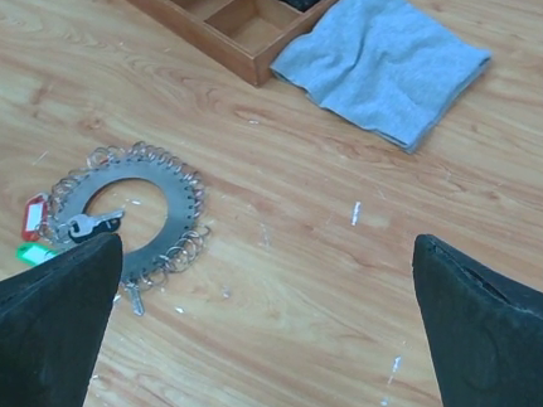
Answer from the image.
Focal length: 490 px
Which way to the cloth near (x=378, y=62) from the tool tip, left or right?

right

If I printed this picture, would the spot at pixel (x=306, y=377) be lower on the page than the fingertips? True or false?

true

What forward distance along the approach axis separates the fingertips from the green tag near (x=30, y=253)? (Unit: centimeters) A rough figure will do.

17 cm

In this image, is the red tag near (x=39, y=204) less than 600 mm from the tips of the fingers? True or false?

true

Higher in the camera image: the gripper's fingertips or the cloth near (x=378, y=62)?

the cloth near (x=378, y=62)

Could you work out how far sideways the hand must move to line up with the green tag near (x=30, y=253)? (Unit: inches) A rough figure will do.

9 in to the left

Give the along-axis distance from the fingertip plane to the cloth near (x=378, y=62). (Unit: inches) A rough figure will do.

15 in

